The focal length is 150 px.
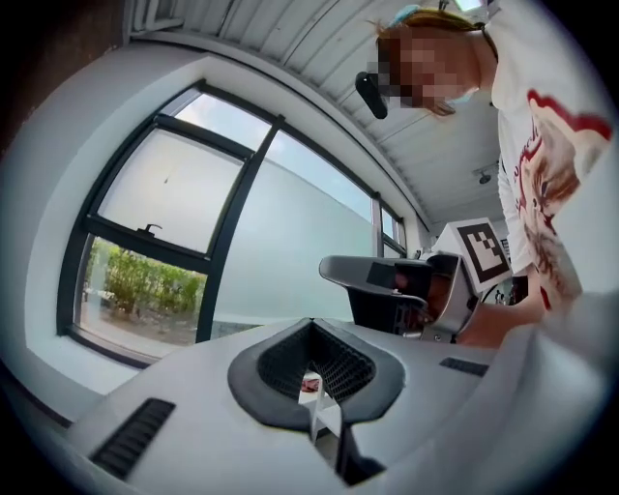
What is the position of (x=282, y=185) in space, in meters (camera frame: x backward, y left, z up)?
(-1.202, 0.233, 0.515)

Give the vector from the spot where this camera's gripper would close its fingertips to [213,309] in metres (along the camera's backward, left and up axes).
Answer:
(-0.539, 0.514, -0.290)

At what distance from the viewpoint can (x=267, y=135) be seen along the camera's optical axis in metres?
1.093

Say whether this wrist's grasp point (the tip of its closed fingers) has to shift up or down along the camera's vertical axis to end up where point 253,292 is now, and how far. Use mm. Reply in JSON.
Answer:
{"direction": "down", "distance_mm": 263}

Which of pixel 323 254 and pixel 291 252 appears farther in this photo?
pixel 323 254

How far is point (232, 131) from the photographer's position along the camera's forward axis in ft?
3.180

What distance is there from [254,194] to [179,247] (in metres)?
0.624

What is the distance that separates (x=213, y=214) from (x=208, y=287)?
442 mm

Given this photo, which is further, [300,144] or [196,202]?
[300,144]

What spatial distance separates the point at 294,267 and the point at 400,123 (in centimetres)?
205.7

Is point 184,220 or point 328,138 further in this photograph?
point 328,138

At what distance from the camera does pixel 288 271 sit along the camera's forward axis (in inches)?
42.94

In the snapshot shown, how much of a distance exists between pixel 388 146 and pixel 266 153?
1.644m

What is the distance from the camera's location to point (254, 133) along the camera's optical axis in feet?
3.589

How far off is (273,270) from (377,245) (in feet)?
4.972

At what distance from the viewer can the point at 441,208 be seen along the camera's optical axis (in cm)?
258.5

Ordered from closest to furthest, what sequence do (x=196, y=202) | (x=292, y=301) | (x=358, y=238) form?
(x=196, y=202) → (x=292, y=301) → (x=358, y=238)

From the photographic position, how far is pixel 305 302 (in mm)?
1127

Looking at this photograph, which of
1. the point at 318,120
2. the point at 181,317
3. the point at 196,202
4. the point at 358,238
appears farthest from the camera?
the point at 358,238

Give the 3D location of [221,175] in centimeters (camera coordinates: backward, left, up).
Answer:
(-86.8, 60.7, 47.9)

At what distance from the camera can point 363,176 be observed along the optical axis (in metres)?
1.942

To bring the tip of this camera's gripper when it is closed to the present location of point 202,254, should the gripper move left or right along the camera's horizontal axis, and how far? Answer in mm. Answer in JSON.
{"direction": "left", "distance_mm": 599}

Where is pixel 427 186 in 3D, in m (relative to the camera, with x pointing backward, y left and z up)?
(-2.138, -2.152, 1.070)

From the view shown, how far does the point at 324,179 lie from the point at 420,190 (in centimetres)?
208.8

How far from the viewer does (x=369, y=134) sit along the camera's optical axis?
155.1 centimetres

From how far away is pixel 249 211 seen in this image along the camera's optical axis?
98.3 centimetres

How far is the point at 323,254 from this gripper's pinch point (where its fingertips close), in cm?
123.1
